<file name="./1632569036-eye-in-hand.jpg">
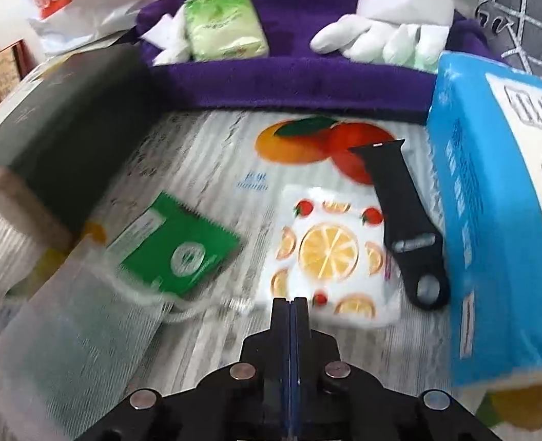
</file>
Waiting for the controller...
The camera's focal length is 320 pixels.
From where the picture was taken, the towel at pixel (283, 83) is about 17.6 centimetres away.
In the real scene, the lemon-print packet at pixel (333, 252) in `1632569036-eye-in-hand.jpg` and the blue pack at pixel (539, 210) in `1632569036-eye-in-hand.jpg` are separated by 8.8 centimetres, point to point.
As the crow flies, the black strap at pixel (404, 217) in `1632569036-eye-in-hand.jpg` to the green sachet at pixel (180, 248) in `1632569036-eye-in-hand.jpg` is 10.8 centimetres.
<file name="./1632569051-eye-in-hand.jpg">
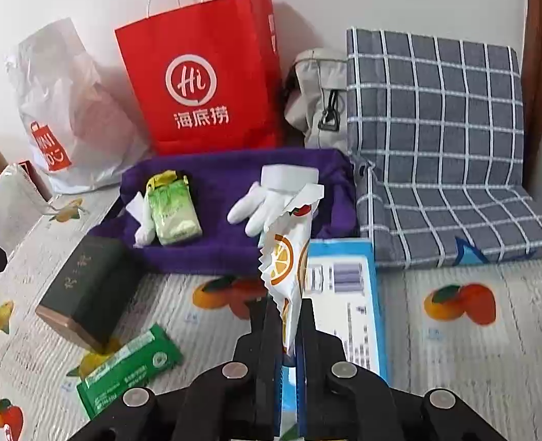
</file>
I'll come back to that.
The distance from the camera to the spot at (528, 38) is 36.3 centimetres.
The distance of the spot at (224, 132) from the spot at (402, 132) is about 27.3 centimetres.
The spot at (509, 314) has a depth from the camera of 24.8 centimetres.
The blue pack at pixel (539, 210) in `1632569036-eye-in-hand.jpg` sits 7.4 centimetres from the camera.
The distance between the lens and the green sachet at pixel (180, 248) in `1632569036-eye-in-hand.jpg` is 14.4 centimetres.
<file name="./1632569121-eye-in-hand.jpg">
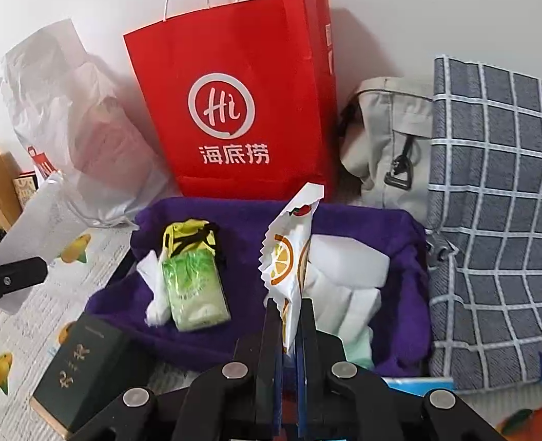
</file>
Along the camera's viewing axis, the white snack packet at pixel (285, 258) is 10.7 centimetres out.
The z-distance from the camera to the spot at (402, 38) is 34.2 centimetres.
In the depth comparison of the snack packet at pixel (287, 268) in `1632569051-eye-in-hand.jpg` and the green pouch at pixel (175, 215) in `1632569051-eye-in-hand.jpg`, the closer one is the snack packet.
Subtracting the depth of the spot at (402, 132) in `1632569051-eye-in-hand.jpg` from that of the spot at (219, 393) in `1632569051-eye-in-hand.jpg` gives -30.1 centimetres.
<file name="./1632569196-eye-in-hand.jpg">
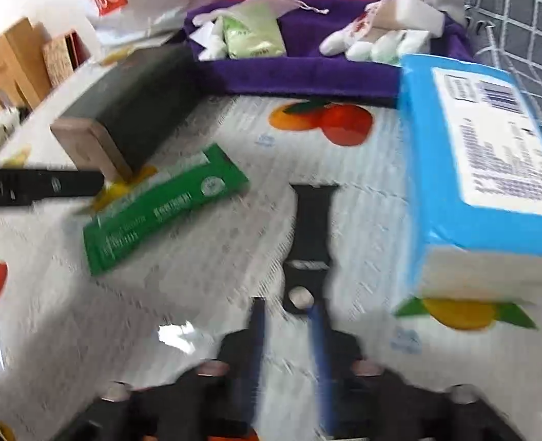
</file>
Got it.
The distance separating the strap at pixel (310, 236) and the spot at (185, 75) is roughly 18.3 centimetres.
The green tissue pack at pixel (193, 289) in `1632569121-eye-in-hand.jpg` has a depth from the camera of 29.8 centimetres.
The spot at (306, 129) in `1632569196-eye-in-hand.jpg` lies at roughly 23.8 centimetres from the camera.
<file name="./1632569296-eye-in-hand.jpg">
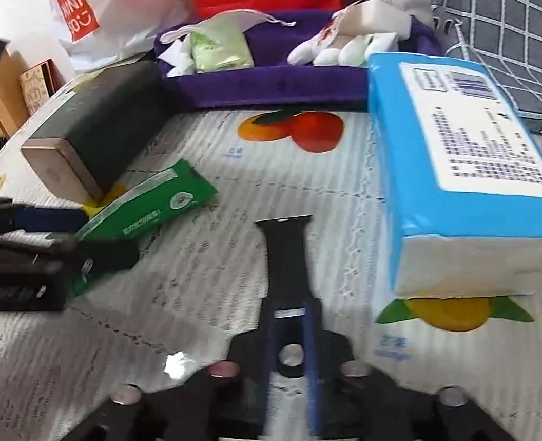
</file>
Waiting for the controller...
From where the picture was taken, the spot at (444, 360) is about 11.7 centimetres away.
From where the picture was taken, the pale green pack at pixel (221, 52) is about 28.1 centimetres away.
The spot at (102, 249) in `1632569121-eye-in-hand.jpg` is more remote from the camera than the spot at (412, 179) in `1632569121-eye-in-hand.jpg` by 10.7 centimetres.
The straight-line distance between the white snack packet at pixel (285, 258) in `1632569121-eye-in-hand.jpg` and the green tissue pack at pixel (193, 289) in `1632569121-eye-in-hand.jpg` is 21.4 centimetres.
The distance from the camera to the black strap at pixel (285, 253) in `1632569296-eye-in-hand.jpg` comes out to 16.9 centimetres.
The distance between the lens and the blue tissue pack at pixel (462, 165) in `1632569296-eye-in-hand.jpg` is 11.3 centimetres.
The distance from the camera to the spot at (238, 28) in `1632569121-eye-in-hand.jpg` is 28.1 centimetres.
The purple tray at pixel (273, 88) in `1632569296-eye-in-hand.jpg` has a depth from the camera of 24.3 centimetres.
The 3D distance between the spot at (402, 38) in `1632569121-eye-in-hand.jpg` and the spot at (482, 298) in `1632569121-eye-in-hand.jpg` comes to 33.4 centimetres.
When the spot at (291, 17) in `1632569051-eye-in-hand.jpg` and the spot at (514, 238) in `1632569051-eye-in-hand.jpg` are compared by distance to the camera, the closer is the spot at (514, 238) in `1632569051-eye-in-hand.jpg`.
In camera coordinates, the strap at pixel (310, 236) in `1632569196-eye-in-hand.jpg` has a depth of 18.2 centimetres.
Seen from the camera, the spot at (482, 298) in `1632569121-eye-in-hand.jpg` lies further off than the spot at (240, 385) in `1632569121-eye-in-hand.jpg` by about 18.2 centimetres.
